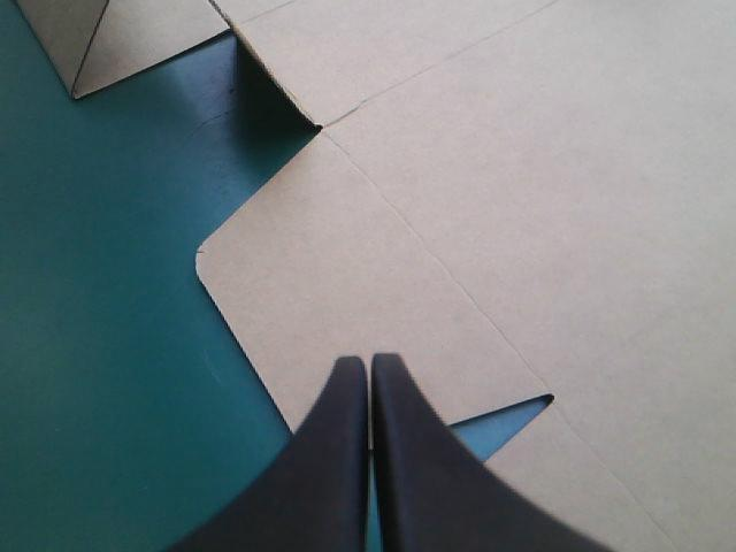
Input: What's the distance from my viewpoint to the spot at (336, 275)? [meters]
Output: 0.278
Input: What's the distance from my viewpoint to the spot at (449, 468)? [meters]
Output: 0.075
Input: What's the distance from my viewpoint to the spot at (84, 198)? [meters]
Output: 0.298
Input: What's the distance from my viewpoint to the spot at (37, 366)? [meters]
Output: 0.256
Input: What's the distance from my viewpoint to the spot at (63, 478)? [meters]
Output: 0.235
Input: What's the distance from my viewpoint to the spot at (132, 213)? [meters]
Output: 0.294
